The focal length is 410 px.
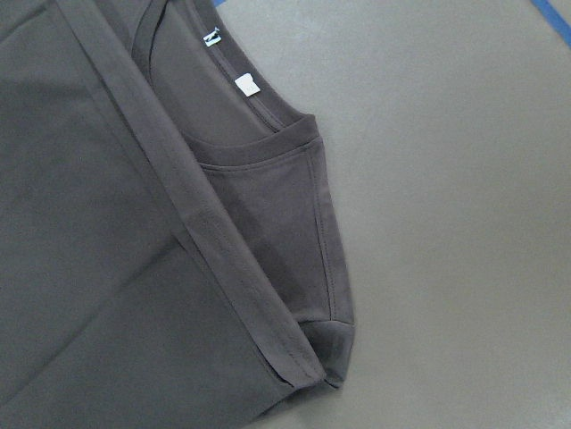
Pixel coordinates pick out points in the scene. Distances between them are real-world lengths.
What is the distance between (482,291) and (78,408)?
0.991ft

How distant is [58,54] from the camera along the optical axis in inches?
14.36

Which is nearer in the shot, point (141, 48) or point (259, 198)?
point (259, 198)

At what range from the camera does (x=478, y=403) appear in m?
0.265

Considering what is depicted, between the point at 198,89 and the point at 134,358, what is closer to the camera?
the point at 134,358

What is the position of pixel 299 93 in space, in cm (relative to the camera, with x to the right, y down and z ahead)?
(1.0, -9.3, 32.1)

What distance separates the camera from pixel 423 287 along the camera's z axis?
28.2 cm

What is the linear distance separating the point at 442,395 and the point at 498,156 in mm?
166

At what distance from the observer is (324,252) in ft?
0.975

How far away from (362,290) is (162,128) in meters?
0.201

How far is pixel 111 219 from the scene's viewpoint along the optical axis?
32.8cm

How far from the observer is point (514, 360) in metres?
0.266

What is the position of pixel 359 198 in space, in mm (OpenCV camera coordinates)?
(53, -10, 300)

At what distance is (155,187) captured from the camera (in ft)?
1.070

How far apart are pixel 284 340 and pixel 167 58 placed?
0.807ft

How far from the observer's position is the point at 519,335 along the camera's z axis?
26.8 centimetres

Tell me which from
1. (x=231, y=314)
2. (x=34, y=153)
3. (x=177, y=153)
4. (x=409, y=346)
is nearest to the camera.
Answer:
(x=409, y=346)

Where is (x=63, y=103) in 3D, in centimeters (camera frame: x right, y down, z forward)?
(-19.2, -9.5, 35.5)

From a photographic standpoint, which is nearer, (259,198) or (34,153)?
(259,198)

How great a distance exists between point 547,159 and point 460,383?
163 mm

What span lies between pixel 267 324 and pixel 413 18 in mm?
256

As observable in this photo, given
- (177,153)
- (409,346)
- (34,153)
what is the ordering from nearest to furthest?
(409,346) < (177,153) < (34,153)

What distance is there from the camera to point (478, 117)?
29.6 cm
